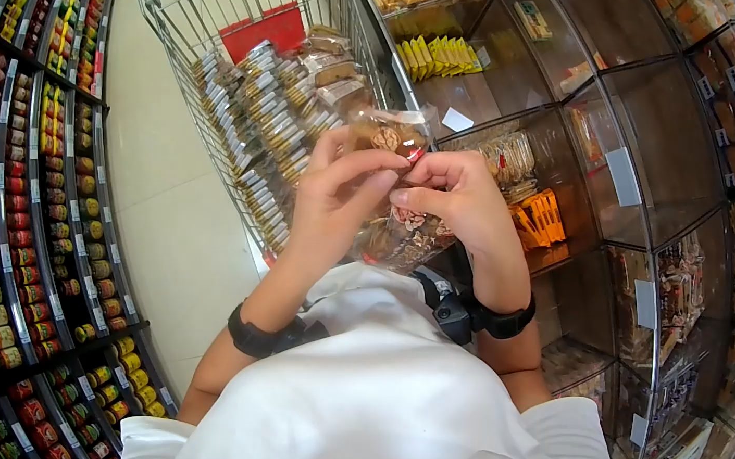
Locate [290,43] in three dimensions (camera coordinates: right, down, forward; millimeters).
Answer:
(-220, -530, 786)

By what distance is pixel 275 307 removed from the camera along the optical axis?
0.845 ft

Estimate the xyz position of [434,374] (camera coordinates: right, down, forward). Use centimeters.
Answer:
(5.1, 11.2, 22.5)

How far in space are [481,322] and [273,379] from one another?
0.197 meters

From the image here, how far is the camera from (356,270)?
1.360 feet

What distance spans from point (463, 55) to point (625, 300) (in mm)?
695

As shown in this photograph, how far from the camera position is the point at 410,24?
67.2 cm

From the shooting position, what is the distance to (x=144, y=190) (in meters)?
1.445

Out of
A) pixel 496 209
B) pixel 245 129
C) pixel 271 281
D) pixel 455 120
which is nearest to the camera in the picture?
pixel 496 209

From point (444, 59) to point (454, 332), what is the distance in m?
0.664

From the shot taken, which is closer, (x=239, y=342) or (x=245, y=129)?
(x=239, y=342)

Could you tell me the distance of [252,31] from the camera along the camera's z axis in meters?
0.689

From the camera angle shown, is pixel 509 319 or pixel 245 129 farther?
pixel 245 129

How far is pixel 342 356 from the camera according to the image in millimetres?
244

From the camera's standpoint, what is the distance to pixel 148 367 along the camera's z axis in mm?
1148

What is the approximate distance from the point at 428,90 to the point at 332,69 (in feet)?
0.846

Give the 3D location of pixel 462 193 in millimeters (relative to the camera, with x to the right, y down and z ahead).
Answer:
(68, -25, 223)

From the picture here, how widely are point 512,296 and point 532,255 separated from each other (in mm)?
500

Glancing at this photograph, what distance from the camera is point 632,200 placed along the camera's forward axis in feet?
1.258

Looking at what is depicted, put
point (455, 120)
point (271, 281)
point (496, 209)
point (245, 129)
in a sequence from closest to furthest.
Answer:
point (496, 209) → point (271, 281) → point (245, 129) → point (455, 120)

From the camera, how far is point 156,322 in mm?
1300

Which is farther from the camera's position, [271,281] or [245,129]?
[245,129]

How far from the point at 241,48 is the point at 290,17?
15.9 cm
